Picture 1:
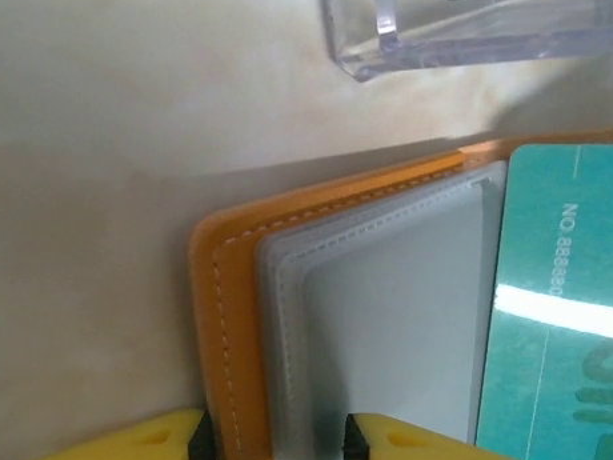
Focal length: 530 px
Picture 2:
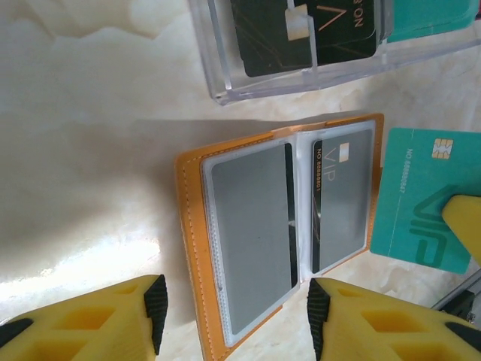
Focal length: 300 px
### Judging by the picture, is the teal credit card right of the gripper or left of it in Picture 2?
Right

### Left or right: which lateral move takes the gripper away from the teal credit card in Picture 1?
Left

